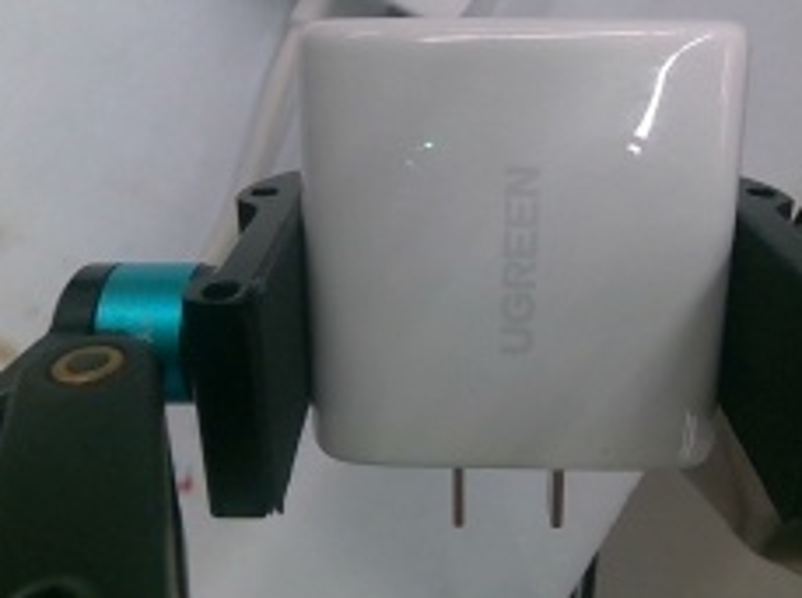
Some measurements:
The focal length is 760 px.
Input: how wide the white UGREEN charger seen at column 523, row 141 is in inches?
Output: 2 inches
